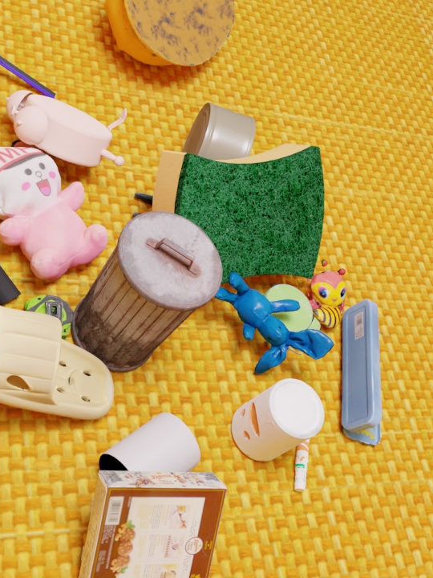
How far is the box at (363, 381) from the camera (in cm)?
109.5
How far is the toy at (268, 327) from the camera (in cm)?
102.2
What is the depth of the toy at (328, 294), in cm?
114.0
